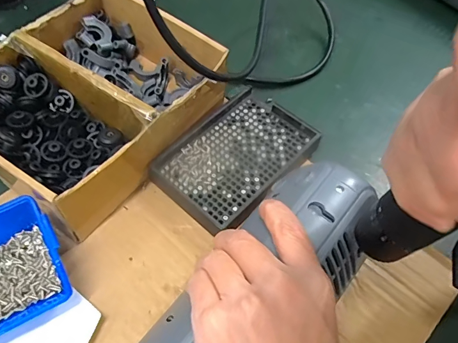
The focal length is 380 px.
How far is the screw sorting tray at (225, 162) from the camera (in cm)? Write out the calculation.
Opposite edges: (180, 207), (284, 108)
Physical size ≈ 13.0 cm
Size in the image = sqrt((284 - 180)^2 + (207 - 108)^2) = 144 px
Depth = focal length * physical size / size in the image = 380 * 13.0 / 144 = 34.3 cm
